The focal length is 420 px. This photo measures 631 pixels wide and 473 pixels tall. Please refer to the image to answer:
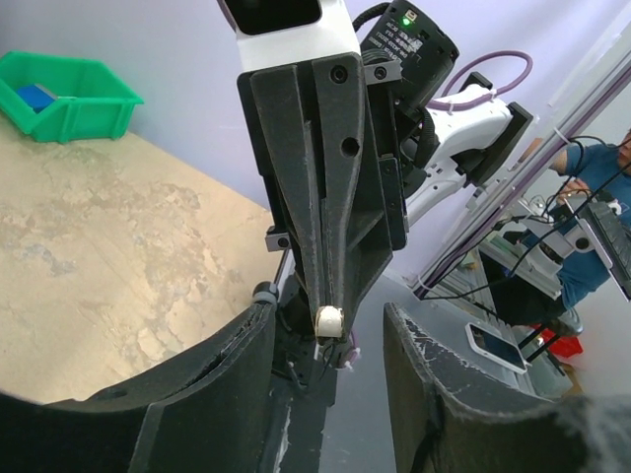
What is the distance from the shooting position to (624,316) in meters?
2.401

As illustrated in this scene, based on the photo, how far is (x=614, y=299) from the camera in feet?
8.194

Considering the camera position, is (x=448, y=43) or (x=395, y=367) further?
(x=448, y=43)

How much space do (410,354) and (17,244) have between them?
1.820 feet

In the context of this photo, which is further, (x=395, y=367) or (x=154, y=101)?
(x=154, y=101)

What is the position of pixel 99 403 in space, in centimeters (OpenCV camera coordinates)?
(-3.2, 2.5, 6.5)

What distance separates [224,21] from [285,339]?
522 millimetres

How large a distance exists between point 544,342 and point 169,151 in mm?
1881

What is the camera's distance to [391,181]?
8.35 inches

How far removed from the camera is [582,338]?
2.584 m

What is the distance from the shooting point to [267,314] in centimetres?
13.1

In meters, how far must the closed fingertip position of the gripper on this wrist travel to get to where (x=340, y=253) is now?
0.028

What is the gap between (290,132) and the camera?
0.189m

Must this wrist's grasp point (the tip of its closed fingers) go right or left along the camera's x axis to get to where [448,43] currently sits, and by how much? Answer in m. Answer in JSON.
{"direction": "right", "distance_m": 0.078}

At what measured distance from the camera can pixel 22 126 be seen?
0.621 meters

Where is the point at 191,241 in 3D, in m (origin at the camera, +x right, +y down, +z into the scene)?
(-0.189, 0.009, 0.668)

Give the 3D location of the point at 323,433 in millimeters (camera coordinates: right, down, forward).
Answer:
(11, 244, 522)

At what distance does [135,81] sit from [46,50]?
15.7cm

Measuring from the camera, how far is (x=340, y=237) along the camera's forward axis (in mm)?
169

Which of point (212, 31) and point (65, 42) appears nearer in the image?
point (212, 31)

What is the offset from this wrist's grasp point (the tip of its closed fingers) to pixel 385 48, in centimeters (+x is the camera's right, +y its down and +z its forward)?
(4.0, -14.3, 11.4)

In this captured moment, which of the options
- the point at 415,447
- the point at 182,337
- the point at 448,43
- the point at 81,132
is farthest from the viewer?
the point at 81,132

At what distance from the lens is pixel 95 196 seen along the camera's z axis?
63.3 cm

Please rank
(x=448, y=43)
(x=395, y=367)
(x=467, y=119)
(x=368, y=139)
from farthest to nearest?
(x=467, y=119) > (x=448, y=43) > (x=368, y=139) > (x=395, y=367)

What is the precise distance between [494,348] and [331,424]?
1.630 ft

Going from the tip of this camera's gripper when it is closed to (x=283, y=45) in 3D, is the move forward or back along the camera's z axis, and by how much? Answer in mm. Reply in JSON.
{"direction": "forward", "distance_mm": 58}

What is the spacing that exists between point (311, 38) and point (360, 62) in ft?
0.106
